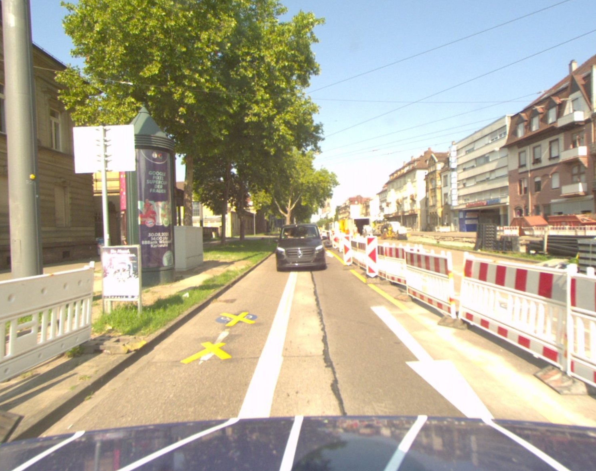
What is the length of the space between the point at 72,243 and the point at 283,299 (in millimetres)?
15254

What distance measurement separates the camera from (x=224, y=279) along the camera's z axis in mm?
11954

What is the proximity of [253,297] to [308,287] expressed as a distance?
1.97 meters

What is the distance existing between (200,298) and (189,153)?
12369 mm

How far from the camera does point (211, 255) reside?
20943 millimetres

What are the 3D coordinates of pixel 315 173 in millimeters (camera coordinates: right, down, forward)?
(2345, -12153, 71957)

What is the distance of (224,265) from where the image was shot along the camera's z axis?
16730 millimetres

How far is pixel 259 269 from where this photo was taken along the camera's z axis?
16364mm

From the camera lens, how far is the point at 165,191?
1078 centimetres

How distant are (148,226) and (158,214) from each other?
1.55 ft

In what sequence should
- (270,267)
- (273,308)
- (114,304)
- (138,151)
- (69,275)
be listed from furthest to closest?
1. (270,267)
2. (69,275)
3. (138,151)
4. (273,308)
5. (114,304)

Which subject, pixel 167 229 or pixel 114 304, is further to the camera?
pixel 167 229

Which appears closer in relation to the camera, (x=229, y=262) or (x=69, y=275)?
(x=69, y=275)

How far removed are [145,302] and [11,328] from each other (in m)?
5.19

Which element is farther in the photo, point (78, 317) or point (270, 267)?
point (270, 267)

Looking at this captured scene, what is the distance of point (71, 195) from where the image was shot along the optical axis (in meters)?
19.0

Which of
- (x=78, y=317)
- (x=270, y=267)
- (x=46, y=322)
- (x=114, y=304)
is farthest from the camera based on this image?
(x=270, y=267)

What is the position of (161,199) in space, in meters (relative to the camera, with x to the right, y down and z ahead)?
(-4.17, -1.05, 10.66)

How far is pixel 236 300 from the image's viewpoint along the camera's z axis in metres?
9.18

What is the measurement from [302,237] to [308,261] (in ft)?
11.0

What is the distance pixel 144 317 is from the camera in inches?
244

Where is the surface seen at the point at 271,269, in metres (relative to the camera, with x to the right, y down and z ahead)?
(-1.39, 1.50, 15.84)

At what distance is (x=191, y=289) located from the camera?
10488mm
